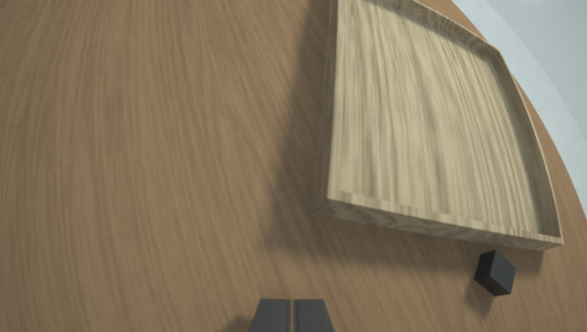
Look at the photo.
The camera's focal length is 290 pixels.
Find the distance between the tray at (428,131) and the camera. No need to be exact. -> Roughly 16 cm
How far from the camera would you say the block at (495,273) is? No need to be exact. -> Roughly 12 cm
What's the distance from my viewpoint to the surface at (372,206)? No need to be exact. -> Roughly 11 cm
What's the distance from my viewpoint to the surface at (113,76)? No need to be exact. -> Roughly 12 cm
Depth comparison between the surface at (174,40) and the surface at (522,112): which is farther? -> The surface at (522,112)
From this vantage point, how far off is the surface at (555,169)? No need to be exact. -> Roughly 20 cm
